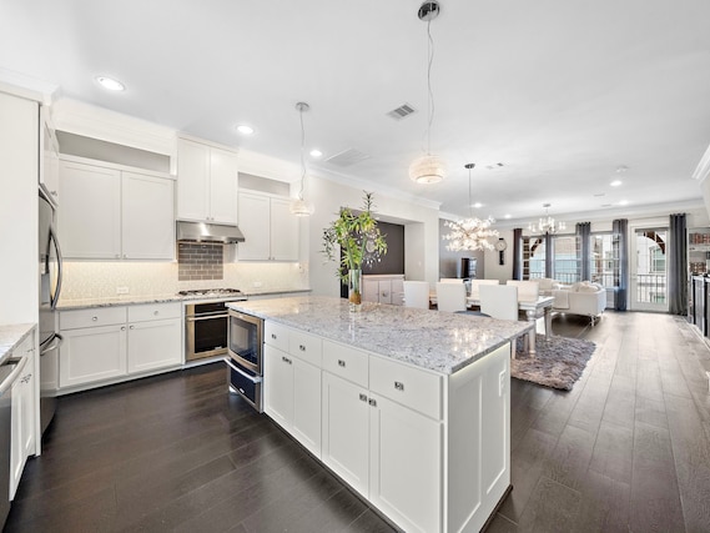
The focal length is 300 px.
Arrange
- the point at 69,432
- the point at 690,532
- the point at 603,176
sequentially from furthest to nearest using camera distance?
the point at 603,176
the point at 69,432
the point at 690,532

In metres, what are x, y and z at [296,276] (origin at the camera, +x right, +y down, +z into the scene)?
(-0.97, 0.17, 4.95)

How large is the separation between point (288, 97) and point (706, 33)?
3160mm

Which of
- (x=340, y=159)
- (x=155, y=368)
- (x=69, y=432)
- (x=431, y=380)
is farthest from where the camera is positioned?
(x=340, y=159)

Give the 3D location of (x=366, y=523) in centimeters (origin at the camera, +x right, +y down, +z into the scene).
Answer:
(5, 126, 148)

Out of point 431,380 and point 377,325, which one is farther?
point 377,325

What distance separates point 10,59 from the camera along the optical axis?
2.31 m

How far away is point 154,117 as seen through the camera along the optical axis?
3.28 m

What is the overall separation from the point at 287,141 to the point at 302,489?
3674 millimetres

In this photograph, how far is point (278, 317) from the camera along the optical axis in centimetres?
220

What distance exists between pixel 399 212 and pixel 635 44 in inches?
177

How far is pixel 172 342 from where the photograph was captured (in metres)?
3.41

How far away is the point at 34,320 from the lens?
194 cm

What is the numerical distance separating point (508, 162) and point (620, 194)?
159 inches

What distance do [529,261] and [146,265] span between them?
10.8 metres

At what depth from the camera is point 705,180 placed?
5121 millimetres

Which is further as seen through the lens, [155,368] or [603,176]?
[603,176]

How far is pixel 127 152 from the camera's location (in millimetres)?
3577

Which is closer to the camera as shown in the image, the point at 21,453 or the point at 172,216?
the point at 21,453

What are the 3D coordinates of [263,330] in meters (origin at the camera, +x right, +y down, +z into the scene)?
(-0.72, 0.51, 2.38)

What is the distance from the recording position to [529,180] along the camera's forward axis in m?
5.69

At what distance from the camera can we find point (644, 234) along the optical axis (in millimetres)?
8432

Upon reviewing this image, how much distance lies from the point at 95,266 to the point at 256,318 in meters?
2.34
